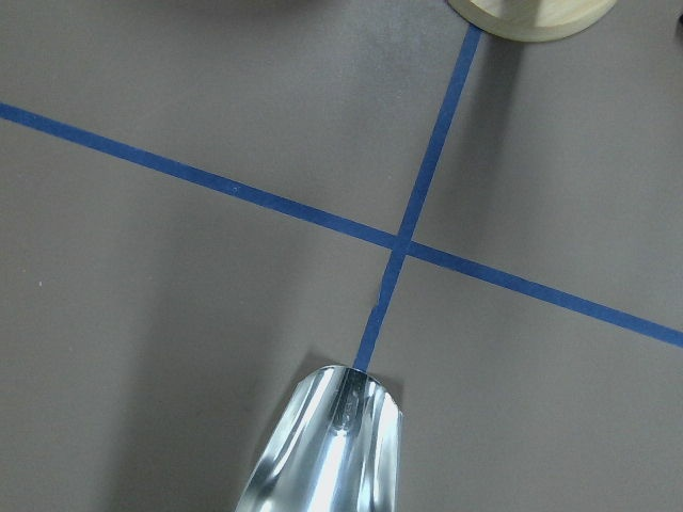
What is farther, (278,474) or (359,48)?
(359,48)

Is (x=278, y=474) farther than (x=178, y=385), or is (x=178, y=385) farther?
(x=178, y=385)

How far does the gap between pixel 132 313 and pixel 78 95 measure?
0.149 m

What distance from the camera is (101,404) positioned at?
32.7 cm

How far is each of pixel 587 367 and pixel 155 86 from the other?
347 mm

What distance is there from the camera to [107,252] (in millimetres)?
327

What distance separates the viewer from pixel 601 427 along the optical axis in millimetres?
334

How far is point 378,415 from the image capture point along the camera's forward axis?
316 mm

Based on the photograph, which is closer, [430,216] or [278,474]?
[278,474]

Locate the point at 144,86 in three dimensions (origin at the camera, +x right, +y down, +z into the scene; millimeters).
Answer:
(-132, -112, 328)

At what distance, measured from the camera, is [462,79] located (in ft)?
1.093

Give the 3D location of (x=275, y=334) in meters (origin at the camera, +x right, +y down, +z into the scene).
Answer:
(-0.045, 0.054, 0.330)

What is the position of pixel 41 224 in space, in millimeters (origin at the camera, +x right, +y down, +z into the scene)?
(-200, -20, 327)

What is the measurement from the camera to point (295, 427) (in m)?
0.309

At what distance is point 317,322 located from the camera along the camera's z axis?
330 millimetres

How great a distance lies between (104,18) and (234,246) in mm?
176

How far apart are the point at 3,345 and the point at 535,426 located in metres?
0.359

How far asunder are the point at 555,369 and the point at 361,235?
6.30 inches

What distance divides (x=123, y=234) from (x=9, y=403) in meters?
0.135

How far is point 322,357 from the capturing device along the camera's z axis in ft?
1.083

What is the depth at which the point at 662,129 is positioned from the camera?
1.104 feet
